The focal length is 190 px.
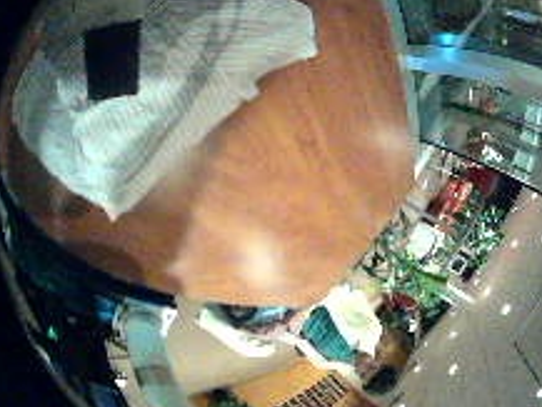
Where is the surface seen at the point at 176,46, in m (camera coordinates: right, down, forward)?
(-0.092, -0.126, 0.123)

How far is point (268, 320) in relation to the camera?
2.513 feet

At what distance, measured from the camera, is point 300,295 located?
537mm

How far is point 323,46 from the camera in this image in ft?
0.629

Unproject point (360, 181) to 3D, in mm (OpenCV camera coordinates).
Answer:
(200, -48, 386)

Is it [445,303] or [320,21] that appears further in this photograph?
[445,303]

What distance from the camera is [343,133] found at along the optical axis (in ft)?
0.955

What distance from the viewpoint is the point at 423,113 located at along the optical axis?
0.825 m

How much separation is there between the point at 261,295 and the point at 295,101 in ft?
1.344

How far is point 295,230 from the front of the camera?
36.7cm

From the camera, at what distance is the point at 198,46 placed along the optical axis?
12.9 cm

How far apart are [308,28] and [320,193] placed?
269 mm

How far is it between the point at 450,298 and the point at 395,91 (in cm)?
633.7

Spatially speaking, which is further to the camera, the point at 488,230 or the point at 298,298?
the point at 488,230

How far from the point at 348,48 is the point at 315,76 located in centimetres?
7.6

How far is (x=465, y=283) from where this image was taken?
3193 mm

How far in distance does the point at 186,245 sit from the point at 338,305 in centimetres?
101.2

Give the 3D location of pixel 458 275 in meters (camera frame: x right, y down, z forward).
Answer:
(4.952, 2.331, 3.391)

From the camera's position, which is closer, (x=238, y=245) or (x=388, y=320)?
(x=238, y=245)

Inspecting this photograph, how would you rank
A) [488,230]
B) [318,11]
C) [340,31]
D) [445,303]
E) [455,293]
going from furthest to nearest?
[445,303], [455,293], [488,230], [340,31], [318,11]

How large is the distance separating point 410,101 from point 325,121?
87.0 centimetres

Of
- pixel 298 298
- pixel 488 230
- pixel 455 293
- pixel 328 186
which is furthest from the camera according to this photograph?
pixel 455 293

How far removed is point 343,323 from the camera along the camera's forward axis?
89.8 centimetres
